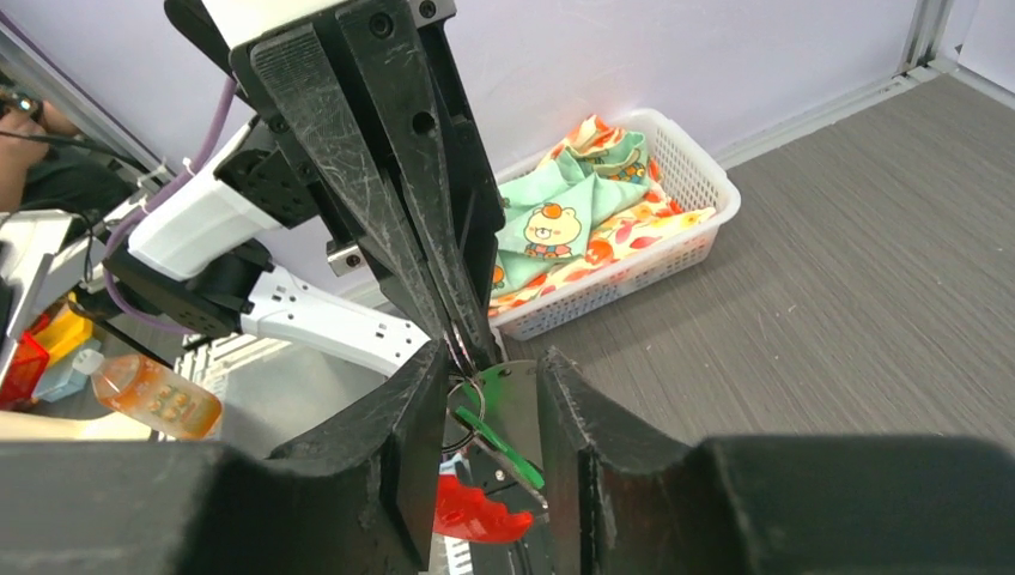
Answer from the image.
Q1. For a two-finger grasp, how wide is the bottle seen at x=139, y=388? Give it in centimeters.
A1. 7.7 cm

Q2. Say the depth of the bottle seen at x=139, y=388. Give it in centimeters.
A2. 69.1 cm

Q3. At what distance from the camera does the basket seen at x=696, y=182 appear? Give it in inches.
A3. 25.7 in

